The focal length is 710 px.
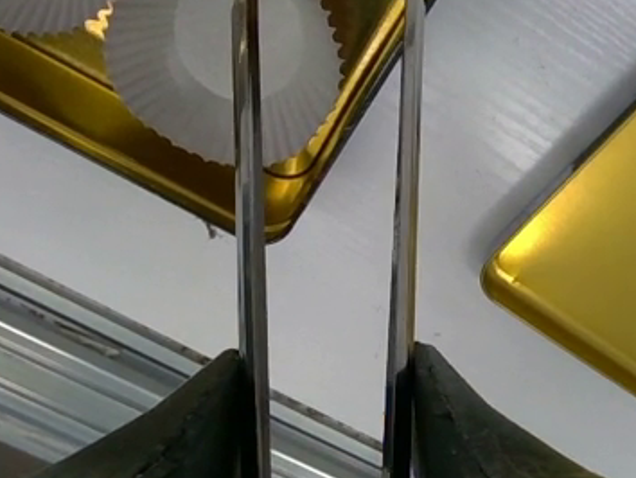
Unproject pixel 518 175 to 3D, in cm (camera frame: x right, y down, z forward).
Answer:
(8.0, -2.5, 28.0)

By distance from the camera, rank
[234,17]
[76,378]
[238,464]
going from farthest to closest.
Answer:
[76,378], [234,17], [238,464]

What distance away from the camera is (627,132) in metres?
0.261

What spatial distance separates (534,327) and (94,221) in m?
0.203

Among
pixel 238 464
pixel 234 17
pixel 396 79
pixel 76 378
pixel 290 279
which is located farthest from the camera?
pixel 76 378

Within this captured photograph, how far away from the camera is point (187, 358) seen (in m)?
0.365

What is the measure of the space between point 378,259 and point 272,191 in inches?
2.75

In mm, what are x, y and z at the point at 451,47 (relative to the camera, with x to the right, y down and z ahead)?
(49, -69, 258)

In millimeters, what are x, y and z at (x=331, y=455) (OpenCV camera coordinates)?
(8, 120, 388)

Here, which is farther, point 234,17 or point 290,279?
point 290,279

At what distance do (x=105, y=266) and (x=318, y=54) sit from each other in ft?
0.527

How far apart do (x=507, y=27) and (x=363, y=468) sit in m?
0.250

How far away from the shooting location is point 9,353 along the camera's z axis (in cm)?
38.2

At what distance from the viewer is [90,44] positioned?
0.893ft

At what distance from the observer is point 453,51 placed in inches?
10.19

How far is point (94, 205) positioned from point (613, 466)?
289 mm

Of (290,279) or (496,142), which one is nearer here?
(496,142)

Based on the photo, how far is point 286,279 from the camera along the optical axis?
326 mm

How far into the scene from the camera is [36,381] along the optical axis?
0.391 meters

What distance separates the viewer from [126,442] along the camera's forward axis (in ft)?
0.303

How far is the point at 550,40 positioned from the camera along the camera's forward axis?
25.1cm

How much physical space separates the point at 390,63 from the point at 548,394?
0.615ft

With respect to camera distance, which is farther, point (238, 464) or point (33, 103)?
point (33, 103)
